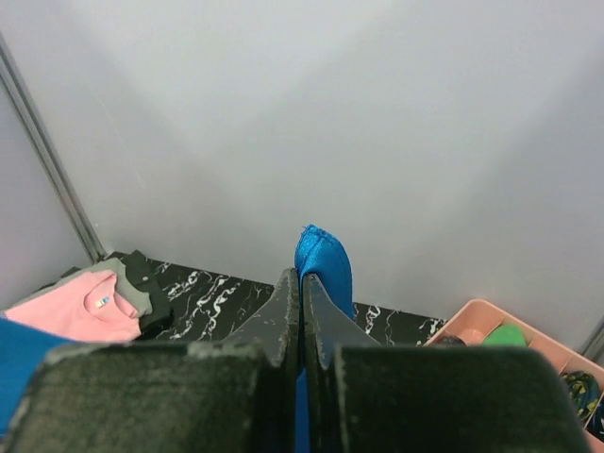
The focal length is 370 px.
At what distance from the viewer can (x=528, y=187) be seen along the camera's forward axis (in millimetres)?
573

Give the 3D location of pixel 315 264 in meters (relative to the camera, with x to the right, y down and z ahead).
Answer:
(0.004, 0.014, 0.148)

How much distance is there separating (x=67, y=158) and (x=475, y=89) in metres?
0.860

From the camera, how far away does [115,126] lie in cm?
74.8

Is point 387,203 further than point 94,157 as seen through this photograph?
No

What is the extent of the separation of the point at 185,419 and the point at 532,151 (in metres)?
0.629

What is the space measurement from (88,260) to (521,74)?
1078mm

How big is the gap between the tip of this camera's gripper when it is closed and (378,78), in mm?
475

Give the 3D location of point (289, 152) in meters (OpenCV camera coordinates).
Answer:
(-0.030, -0.140, 0.664)

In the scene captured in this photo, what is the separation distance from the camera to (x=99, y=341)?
0.748 meters

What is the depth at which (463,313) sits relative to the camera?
0.721 meters

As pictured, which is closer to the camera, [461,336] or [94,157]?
[461,336]

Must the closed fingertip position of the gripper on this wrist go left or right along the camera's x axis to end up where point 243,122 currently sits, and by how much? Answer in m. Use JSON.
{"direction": "left", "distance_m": 0.109}

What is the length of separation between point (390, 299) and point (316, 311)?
29.69 inches

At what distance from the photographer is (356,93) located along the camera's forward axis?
1.855 feet

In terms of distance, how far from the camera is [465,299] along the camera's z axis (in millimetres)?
752

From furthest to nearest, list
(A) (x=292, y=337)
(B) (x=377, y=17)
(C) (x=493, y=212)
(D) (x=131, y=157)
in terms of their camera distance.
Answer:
(D) (x=131, y=157) → (C) (x=493, y=212) → (B) (x=377, y=17) → (A) (x=292, y=337)

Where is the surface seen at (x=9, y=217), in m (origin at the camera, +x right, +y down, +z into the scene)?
(-0.645, -0.028, 0.796)

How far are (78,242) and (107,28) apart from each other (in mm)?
581

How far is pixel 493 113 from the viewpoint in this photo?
52.5 cm

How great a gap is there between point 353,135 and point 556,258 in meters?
0.410

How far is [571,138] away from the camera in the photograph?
0.513 m

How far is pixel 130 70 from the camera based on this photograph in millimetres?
657

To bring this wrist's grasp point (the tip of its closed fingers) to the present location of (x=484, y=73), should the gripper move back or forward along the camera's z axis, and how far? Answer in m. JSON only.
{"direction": "forward", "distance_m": 0.348}

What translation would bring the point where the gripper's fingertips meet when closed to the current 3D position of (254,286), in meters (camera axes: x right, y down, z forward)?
(-0.123, 0.116, 0.749)

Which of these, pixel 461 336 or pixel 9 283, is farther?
pixel 9 283

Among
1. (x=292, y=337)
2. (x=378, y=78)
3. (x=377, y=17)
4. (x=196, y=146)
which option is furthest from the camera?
(x=196, y=146)
